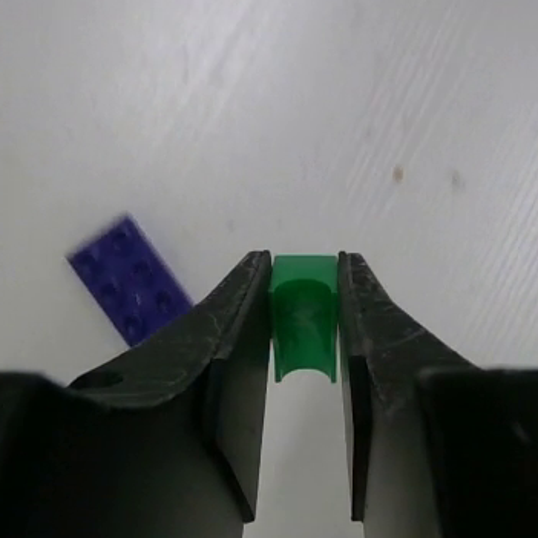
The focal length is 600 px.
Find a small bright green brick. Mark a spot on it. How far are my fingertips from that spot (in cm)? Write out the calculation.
Where the fingertips would meet: pixel (302, 265), depth ≈ 14.9 cm
Small bright green brick: pixel (302, 279), depth ≈ 12.4 cm
Ahead = object depth − fingertip depth = 12.4 − 14.9 = -2.5 cm
Right of the fingertips ≈ 0.1 cm
Down from the fingertips ≈ 0.0 cm
Distance = √(ahead² + right² + down²) = √((-2.5)² + 0.1² + 0.0²) = 2.5 cm
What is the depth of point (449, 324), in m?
0.269
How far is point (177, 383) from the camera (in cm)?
7.1
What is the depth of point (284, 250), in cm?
26.9
